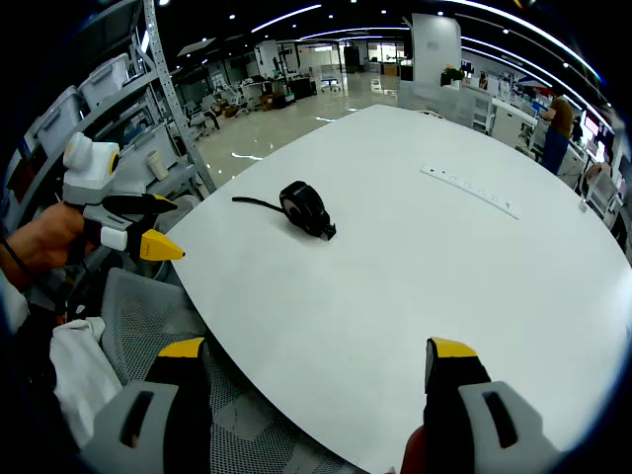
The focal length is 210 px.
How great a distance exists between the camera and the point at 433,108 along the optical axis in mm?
808

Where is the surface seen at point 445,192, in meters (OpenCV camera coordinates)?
(0.290, -0.121, 0.412)

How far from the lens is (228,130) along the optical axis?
11.411ft

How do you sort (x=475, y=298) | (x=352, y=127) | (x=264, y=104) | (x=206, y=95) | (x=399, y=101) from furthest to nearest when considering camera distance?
(x=206, y=95) > (x=264, y=104) > (x=399, y=101) > (x=352, y=127) > (x=475, y=298)

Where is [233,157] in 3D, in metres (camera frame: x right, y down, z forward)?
(-1.198, -1.191, 2.527)

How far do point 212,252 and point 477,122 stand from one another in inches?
117.48

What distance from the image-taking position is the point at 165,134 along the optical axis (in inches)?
29.81

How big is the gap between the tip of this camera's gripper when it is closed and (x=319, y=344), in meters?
0.149

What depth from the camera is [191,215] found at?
489 millimetres

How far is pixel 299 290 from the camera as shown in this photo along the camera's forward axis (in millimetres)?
312

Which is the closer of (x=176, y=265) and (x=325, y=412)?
(x=325, y=412)

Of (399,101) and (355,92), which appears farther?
(355,92)

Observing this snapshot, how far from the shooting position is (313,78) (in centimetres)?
437.0

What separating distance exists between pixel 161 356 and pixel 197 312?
309 millimetres

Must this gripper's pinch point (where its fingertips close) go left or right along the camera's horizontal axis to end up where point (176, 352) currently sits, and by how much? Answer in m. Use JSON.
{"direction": "left", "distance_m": 0.076}

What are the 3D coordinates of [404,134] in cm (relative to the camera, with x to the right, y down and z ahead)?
(29.7, -38.9, 63.0)

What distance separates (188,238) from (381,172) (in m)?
0.500

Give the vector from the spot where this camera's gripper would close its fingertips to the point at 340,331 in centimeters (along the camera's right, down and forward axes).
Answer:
(2.2, 5.6, 13.9)

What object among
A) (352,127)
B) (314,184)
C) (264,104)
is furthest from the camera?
(264,104)

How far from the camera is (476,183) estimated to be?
1.397 ft

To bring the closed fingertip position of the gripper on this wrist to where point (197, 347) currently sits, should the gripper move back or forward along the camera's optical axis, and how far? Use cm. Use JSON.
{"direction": "back", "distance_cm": 4.1}

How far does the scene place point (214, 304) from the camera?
1.023 ft

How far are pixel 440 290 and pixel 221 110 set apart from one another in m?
5.956

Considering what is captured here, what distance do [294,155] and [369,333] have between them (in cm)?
53.7

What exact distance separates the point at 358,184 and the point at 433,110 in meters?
0.833

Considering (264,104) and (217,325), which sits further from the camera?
(264,104)

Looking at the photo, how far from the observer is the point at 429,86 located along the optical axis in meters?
0.754
